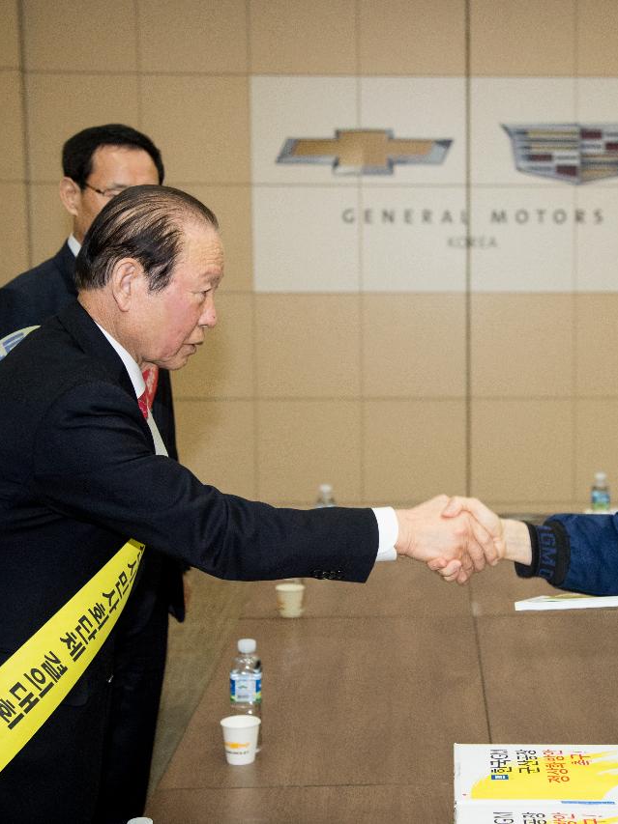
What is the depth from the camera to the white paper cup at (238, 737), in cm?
195.2
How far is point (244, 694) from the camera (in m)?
2.22
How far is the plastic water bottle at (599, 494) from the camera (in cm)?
414.1
